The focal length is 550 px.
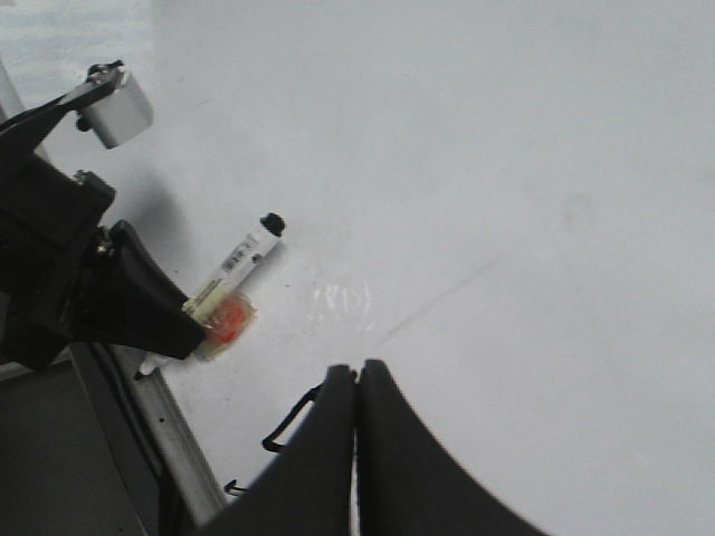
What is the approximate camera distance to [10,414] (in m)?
1.208

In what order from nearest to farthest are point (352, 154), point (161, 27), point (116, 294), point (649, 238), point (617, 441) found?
1. point (617, 441)
2. point (649, 238)
3. point (116, 294)
4. point (352, 154)
5. point (161, 27)

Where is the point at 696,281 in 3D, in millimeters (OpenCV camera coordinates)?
(146, 11, 241)

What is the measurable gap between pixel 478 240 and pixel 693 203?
0.321 feet

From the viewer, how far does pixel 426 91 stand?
0.333 metres

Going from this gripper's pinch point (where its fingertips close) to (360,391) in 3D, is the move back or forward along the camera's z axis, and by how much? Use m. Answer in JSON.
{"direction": "back", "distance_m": 0.019}

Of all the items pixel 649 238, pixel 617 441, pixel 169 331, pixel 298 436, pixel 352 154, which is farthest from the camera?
pixel 352 154

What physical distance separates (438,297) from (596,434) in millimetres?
95

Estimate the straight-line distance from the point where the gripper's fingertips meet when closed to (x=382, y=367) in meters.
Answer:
0.014

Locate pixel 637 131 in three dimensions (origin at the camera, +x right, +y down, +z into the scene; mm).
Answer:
(136, -62, 273)

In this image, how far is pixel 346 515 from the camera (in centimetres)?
6.4

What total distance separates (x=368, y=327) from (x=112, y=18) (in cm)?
39.4

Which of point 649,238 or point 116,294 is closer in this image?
point 649,238

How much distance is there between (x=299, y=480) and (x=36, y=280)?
23.4 cm

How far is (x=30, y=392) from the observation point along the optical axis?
4.074 feet

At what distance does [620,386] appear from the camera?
0.239 meters

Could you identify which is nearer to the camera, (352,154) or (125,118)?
(125,118)

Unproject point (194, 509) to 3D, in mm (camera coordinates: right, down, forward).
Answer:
(-88, 134, 291)

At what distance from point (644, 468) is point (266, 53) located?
0.346 m

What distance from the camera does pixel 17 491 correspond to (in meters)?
1.116

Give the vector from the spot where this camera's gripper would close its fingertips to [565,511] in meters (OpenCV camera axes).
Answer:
(0.085, 0.075, 0.114)

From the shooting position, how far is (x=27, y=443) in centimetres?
117.5

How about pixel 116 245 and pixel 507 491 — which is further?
pixel 116 245

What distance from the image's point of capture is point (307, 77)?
14.80 inches

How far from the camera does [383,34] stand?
36.0cm

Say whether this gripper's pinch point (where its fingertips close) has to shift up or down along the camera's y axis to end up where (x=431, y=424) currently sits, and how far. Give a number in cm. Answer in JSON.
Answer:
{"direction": "down", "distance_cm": 5.0}

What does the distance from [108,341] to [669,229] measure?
282mm
